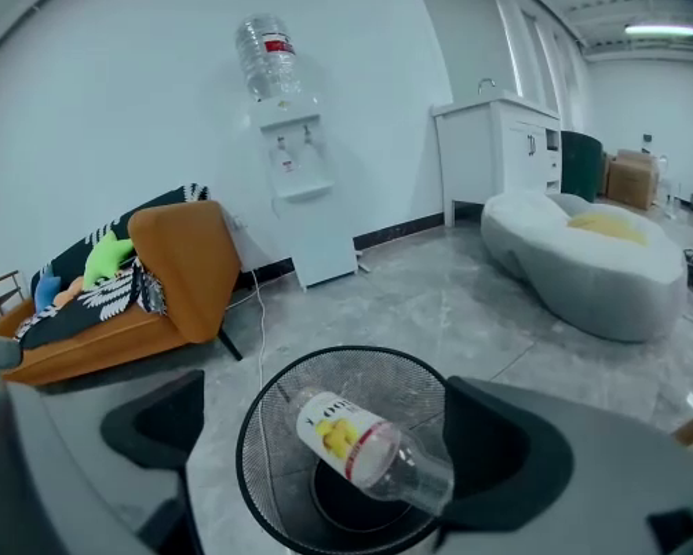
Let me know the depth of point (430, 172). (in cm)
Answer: approximately 125.6 centimeters
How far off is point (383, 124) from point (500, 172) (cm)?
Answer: approximately 69.1 centimeters
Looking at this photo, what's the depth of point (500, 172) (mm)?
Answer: approximately 899 millimeters
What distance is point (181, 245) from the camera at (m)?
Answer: approximately 0.440 meters
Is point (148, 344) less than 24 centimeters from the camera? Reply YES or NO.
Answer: NO
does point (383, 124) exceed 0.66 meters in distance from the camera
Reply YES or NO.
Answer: YES
